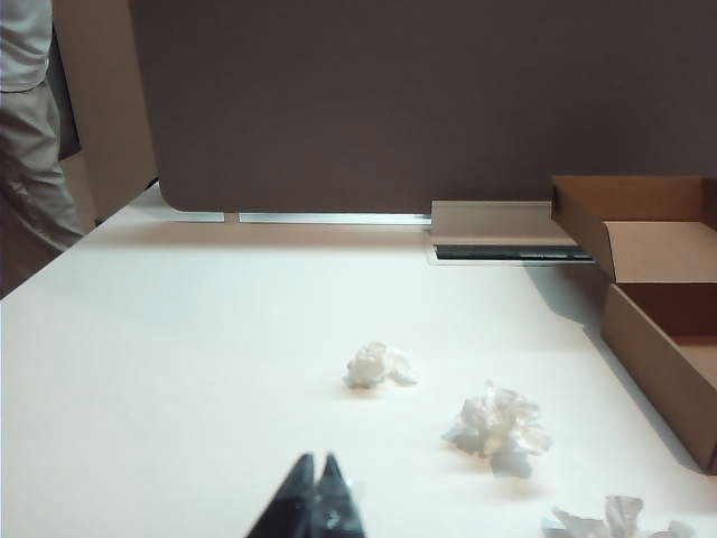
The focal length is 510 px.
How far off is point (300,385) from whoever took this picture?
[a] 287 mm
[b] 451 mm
b
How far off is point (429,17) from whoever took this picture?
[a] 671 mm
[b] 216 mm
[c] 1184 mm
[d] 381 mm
a
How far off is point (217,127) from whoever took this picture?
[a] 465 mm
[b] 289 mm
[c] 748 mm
c
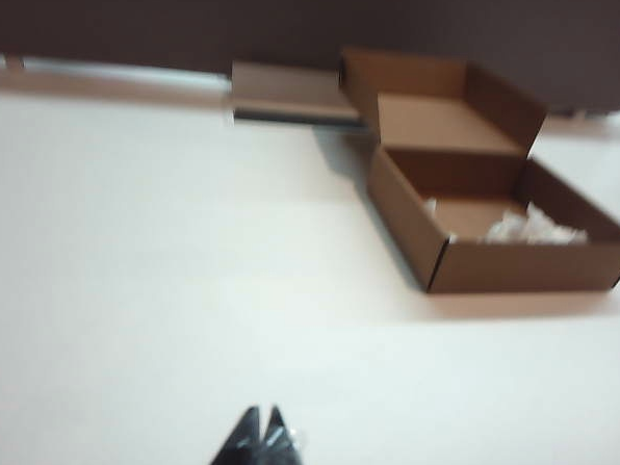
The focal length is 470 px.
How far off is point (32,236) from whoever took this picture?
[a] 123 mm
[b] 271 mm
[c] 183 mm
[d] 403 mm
d
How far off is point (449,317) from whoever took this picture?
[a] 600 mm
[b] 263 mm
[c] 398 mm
c
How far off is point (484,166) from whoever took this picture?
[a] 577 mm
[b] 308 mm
a
